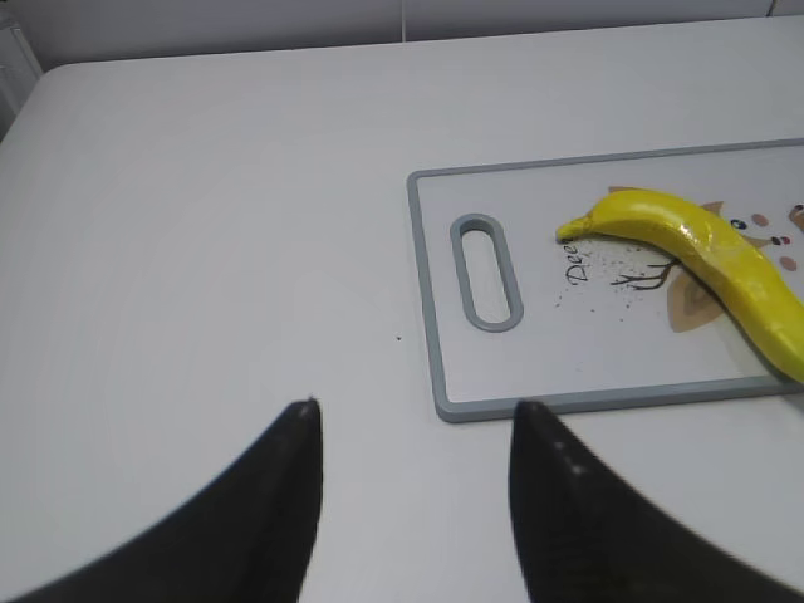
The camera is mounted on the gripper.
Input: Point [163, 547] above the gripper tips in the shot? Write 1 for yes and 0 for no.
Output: 0
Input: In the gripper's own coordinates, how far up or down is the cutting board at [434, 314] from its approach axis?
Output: down: 0.095m
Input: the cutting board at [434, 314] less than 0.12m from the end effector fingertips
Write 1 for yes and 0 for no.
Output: 0
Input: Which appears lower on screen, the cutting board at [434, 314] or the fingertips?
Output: the fingertips
